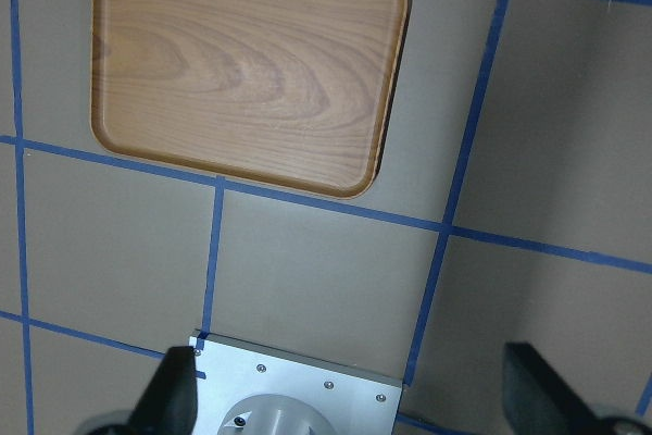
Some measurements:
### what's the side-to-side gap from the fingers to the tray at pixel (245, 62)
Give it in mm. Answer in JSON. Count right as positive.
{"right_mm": -74}

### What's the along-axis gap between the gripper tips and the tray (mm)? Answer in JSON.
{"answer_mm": 351}

